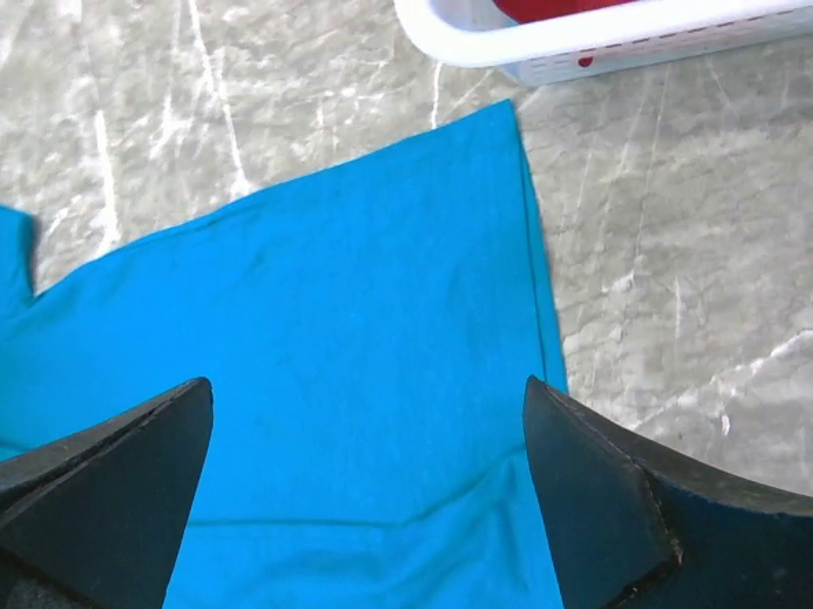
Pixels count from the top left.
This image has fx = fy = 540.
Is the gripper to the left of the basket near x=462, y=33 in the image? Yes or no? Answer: Yes.
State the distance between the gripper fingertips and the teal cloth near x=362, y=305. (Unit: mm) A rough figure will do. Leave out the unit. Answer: 178
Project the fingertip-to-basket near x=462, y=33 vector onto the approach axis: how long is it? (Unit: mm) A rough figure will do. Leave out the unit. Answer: 139
